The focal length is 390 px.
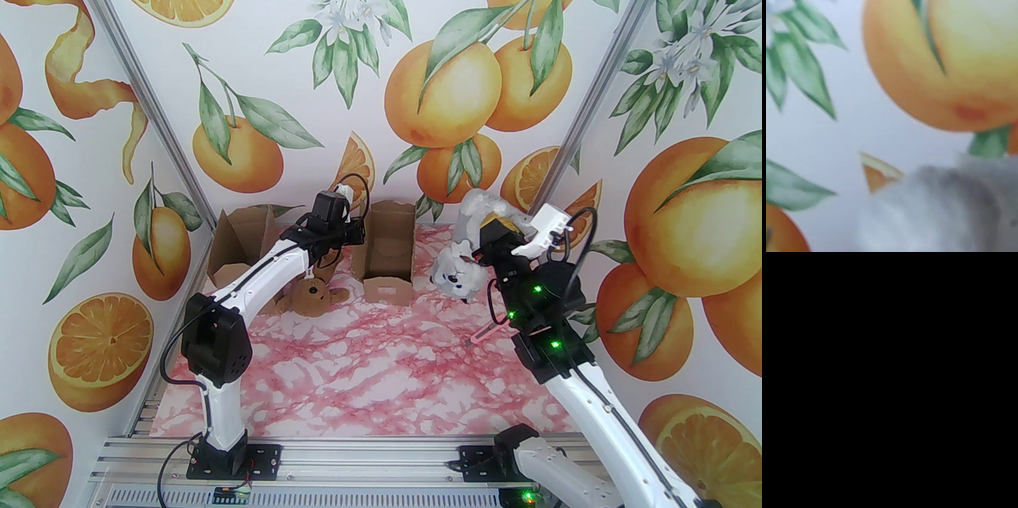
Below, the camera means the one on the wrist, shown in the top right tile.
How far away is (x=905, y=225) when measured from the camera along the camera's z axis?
8.1 centimetres

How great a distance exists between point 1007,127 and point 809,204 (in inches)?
15.55

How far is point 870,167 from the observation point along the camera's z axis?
2.097ft

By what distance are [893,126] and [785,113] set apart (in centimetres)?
19.4

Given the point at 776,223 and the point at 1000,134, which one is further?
the point at 776,223

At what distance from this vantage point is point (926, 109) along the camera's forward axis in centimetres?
57.0

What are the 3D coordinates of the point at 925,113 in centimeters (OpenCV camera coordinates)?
(4.9, -1.9, 57.3)

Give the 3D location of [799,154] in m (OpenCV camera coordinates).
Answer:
(-0.165, 0.052, 0.674)

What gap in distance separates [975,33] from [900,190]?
0.46 m

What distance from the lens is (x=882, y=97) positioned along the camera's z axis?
584 millimetres

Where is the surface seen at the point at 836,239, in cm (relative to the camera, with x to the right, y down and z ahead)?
(-11.2, 22.5, 73.2)

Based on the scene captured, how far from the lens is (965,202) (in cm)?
8.4

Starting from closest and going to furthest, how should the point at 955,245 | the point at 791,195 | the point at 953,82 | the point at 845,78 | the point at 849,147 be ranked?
the point at 955,245 < the point at 953,82 < the point at 845,78 < the point at 849,147 < the point at 791,195

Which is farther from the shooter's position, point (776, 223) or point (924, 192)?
point (776, 223)

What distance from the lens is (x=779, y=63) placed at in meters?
0.61

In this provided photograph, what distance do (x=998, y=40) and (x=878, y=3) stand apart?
6.95 inches

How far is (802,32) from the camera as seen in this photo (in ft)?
1.90

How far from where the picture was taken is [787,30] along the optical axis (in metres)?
0.59

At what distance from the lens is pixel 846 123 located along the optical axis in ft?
2.03

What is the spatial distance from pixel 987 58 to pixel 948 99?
0.08 metres

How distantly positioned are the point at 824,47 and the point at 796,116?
136 millimetres

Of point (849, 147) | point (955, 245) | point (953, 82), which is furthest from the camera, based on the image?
point (849, 147)

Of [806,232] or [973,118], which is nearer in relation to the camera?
[973,118]
